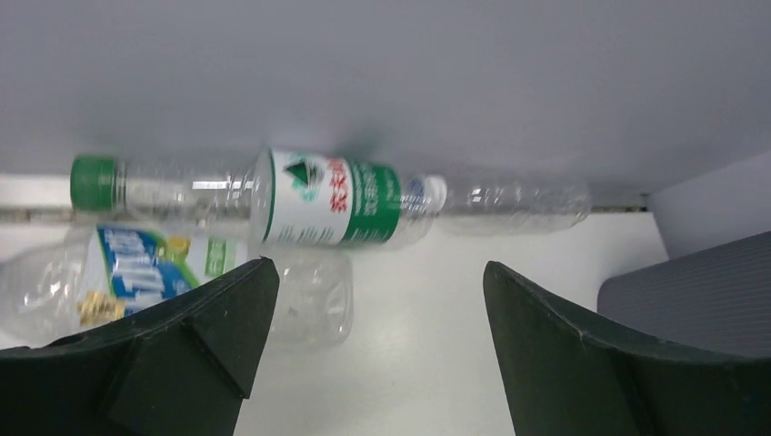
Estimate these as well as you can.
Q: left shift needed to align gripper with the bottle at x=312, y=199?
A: Yep
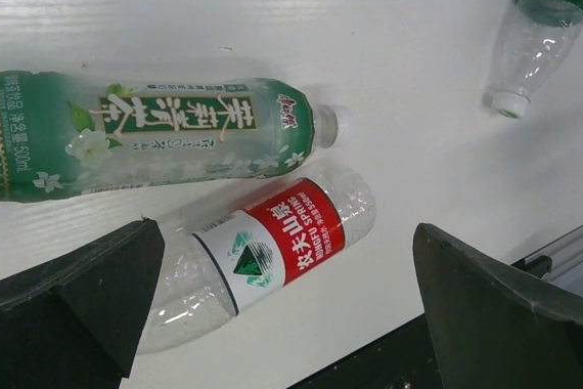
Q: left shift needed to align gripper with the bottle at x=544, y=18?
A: Nope
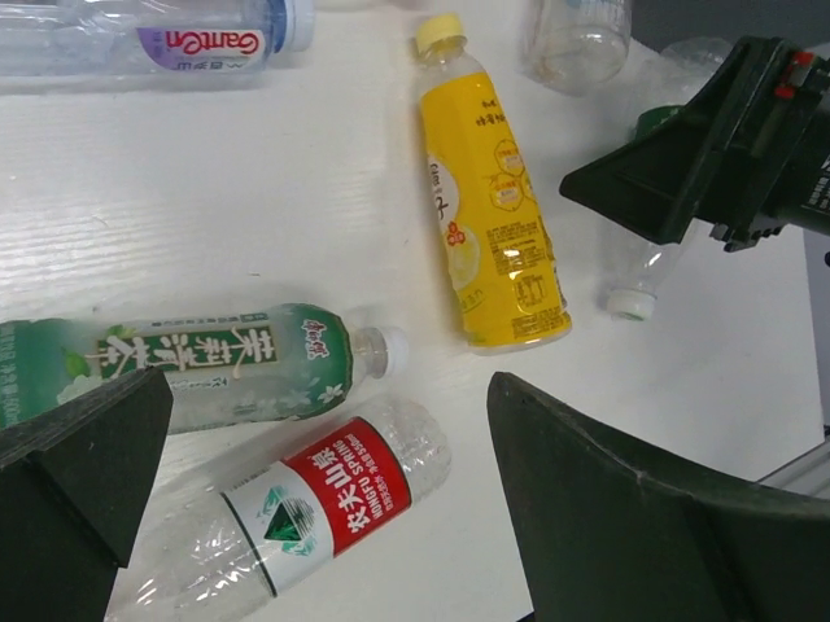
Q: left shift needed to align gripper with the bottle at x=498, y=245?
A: Nope
